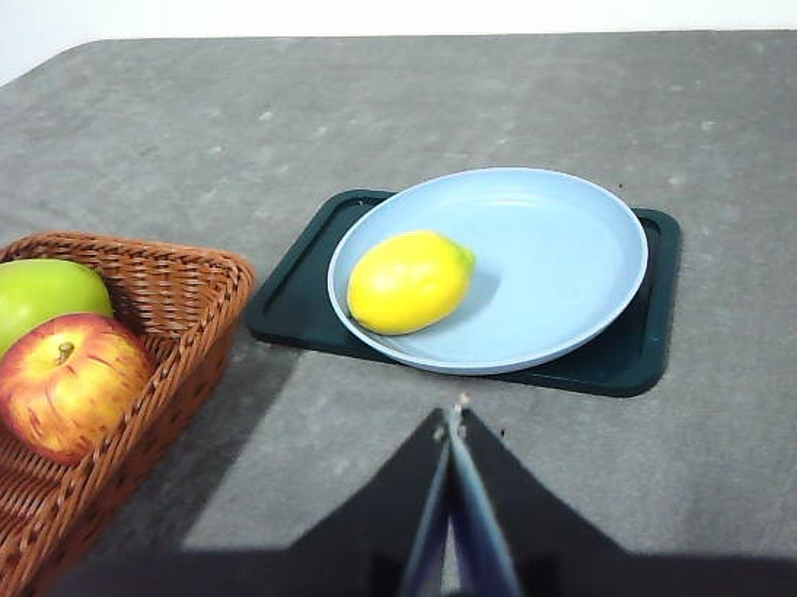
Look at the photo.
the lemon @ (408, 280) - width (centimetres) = 7
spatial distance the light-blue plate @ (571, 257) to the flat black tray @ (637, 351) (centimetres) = 9
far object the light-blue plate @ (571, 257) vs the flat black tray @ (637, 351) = light-blue plate
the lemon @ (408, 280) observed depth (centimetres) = 37
